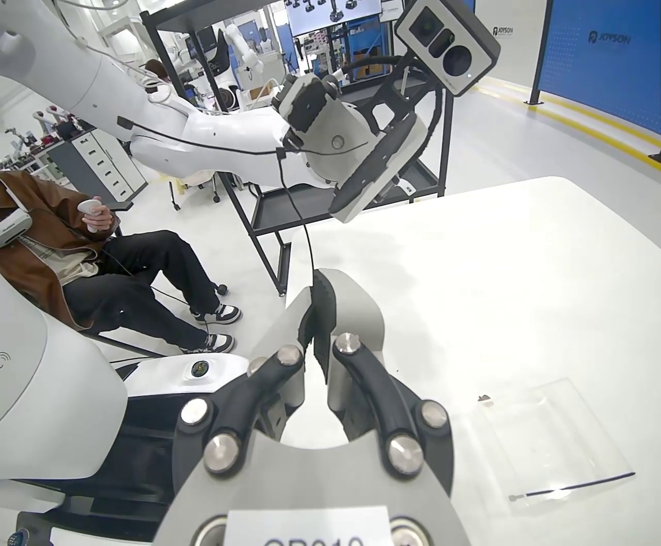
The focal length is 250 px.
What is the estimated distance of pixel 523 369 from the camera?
28.1cm

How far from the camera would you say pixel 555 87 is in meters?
1.288

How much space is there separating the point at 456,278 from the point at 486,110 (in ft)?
5.895

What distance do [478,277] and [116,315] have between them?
32.59 inches

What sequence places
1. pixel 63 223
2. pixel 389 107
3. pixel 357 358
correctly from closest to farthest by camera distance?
pixel 357 358
pixel 389 107
pixel 63 223

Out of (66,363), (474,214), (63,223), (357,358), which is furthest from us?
(63,223)

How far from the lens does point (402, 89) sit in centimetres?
21.1

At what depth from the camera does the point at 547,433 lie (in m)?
0.233

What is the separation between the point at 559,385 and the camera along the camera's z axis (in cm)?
26.0

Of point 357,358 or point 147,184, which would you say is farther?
point 147,184

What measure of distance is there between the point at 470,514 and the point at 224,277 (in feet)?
3.849

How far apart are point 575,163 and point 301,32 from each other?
6.493 ft

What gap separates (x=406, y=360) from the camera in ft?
1.025

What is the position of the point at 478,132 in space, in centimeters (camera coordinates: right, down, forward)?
(87.3, -73.8, 145.0)

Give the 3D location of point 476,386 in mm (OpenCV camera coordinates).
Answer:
(167, 145, 278)

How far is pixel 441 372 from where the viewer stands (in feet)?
0.972

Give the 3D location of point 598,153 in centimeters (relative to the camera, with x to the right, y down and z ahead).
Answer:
(123.8, -48.0, 107.0)

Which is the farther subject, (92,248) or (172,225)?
(172,225)

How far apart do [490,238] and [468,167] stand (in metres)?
1.026

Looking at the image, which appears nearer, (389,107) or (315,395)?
(389,107)

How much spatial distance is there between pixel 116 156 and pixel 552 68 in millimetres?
2811

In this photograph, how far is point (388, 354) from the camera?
0.320 m

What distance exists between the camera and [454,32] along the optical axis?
0.152 meters
